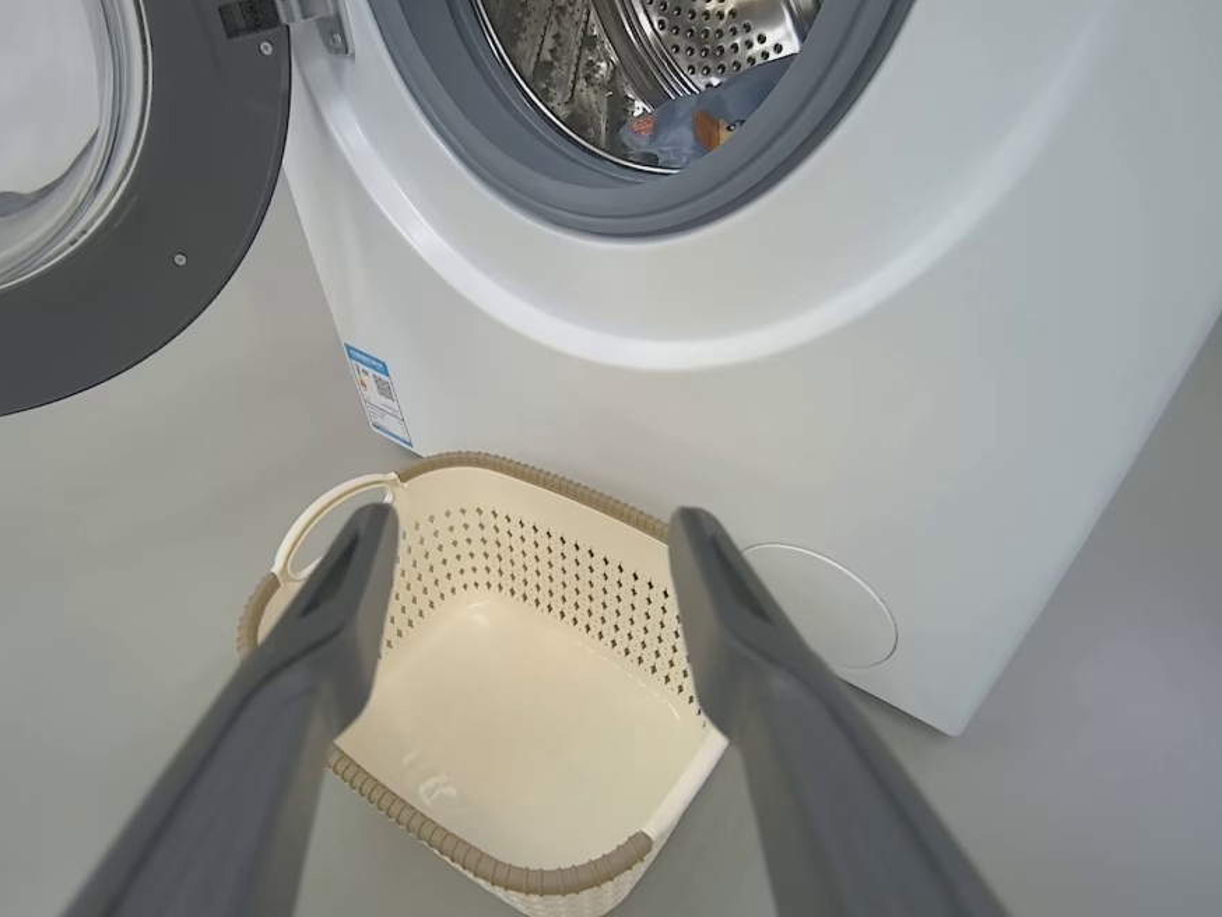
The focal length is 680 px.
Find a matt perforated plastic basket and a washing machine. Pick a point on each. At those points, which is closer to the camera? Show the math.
Matt perforated plastic basket: at (533, 747), depth: about 44.7 cm
Washing machine: at (787, 188), depth: about 30.9 cm
Compare the depths: 30.9 < 44.7
Answer: washing machine
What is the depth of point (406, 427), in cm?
65.2
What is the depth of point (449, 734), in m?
0.461
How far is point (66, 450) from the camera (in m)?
0.781
